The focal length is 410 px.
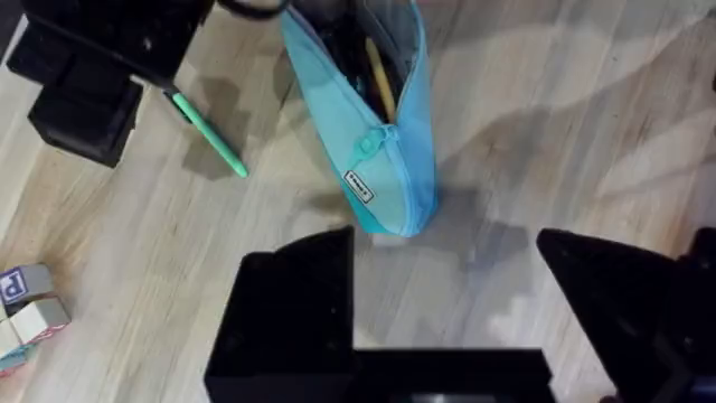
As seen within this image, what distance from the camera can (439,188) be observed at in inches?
15.60

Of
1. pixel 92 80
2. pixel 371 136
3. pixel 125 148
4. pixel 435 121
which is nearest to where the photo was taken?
pixel 92 80

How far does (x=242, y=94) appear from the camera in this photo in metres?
0.421

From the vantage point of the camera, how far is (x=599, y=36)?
395mm

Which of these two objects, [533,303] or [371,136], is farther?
[533,303]

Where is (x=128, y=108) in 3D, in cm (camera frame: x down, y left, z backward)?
(-5.5, 12.8, -23.0)

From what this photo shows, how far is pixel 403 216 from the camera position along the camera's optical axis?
344 mm

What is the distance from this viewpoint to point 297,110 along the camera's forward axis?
41.5 centimetres

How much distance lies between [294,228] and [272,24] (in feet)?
0.705

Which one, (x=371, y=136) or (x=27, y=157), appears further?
(x=27, y=157)

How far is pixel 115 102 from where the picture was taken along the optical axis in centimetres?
22.3

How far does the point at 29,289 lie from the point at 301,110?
0.317 m

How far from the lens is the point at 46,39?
20.6 cm

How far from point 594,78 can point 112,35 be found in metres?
0.401

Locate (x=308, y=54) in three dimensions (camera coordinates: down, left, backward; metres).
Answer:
(-0.125, 0.038, -0.337)

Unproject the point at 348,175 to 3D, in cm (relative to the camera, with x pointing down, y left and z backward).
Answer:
(-2.6, 0.5, -35.1)

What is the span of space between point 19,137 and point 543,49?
55.4cm

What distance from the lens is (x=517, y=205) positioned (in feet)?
1.273

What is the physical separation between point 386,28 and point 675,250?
33.1 centimetres

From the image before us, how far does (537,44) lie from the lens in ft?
1.311

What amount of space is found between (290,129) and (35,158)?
279mm

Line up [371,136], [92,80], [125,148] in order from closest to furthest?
[92,80] → [371,136] → [125,148]

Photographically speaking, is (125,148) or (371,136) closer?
(371,136)
